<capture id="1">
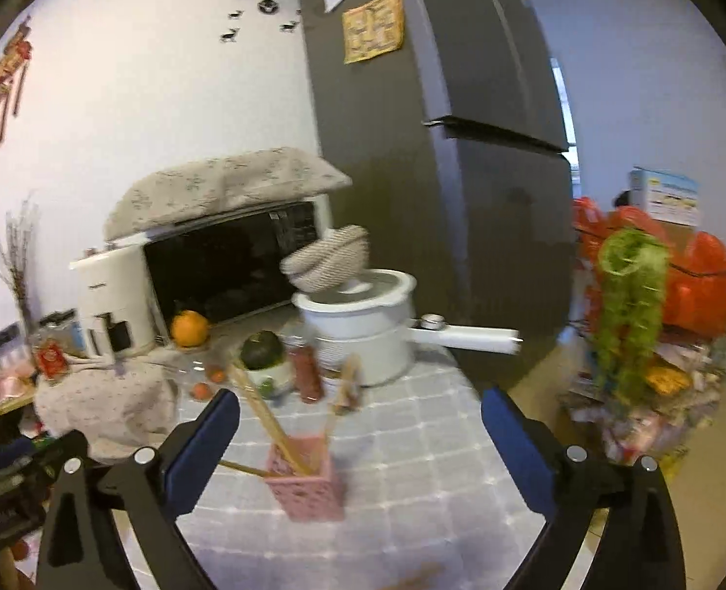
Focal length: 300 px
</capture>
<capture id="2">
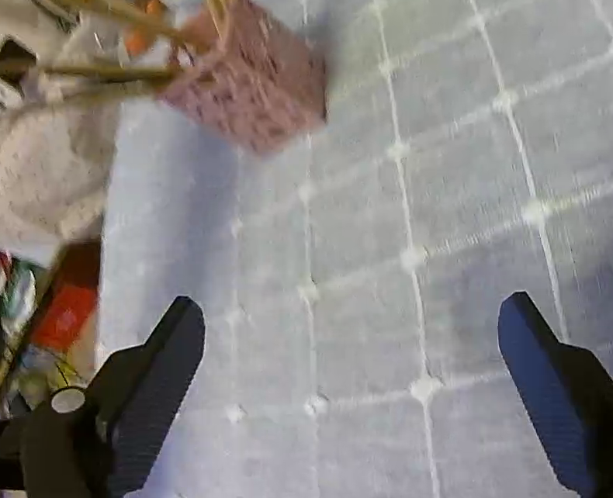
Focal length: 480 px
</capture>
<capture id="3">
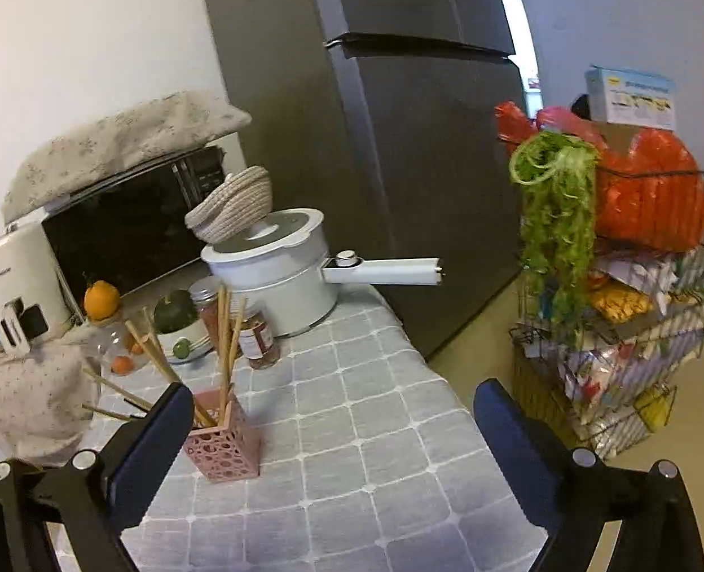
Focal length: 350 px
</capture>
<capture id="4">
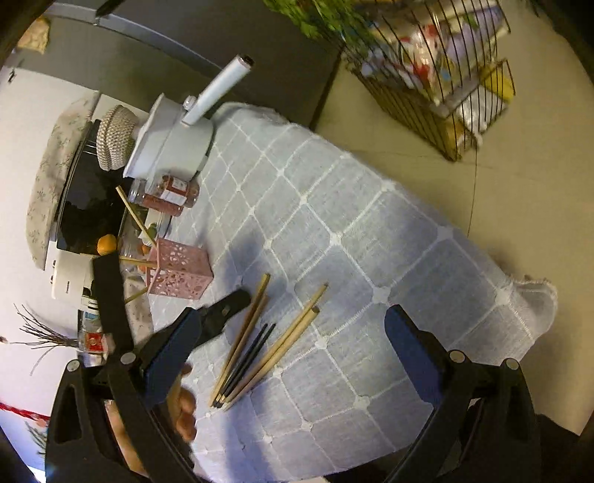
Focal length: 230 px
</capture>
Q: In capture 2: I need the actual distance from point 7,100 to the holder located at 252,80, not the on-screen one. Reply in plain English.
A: Just about 63.1 cm.
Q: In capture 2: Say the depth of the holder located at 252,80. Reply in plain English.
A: Roughly 29.4 cm.
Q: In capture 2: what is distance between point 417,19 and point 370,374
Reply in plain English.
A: It's about 23.7 cm.
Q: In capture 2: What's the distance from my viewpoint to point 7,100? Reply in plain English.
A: About 67.7 cm.
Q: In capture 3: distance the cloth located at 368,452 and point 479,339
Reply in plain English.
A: Looks like 70.7 cm.
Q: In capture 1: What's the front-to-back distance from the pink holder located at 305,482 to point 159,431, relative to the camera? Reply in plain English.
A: 34.1 cm more distance.
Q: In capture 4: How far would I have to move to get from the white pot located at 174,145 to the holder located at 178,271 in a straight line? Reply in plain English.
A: Close to 30.0 cm.
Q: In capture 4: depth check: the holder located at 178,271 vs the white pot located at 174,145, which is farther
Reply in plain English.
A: The white pot is deeper.
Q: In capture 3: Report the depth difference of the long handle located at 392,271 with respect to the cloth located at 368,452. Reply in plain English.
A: 18.0 cm more distance.
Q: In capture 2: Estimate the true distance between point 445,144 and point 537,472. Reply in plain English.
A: It comes to 18.1 cm.
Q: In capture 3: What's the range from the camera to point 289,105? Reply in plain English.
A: The camera is 75.8 cm from point 289,105.
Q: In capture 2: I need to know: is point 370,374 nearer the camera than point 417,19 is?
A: Yes
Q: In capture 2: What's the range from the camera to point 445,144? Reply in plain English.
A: Estimated at 25.8 cm.
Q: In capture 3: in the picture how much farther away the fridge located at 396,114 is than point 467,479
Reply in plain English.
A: The fridge located at 396,114 is farther by 32.8 cm.
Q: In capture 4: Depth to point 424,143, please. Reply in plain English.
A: Estimated at 47.6 cm.
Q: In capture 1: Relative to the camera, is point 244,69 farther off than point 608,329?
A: Yes
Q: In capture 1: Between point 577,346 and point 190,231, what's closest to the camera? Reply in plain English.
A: Looks like point 190,231.
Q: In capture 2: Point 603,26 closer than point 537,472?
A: No
